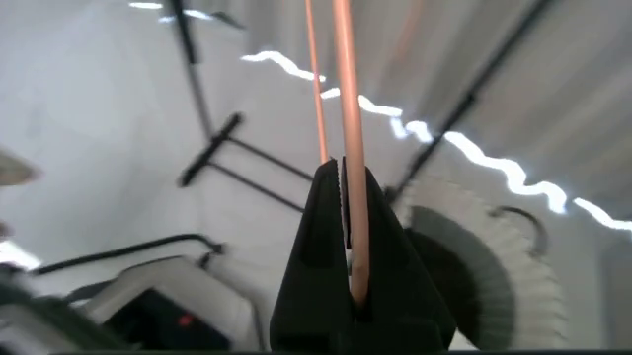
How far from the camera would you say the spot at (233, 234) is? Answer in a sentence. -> The spot at (233, 234) appears at a camera distance of 46.0 in.
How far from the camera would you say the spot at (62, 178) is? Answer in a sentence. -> The spot at (62, 178) appears at a camera distance of 45.9 in.
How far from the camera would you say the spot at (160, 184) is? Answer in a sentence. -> The spot at (160, 184) appears at a camera distance of 47.9 in.
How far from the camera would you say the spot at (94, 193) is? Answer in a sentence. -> The spot at (94, 193) appears at a camera distance of 45.6 in.
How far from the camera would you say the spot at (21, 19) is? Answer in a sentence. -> The spot at (21, 19) appears at a camera distance of 59.2 in.
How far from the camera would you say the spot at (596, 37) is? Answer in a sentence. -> The spot at (596, 37) appears at a camera distance of 36.5 in.
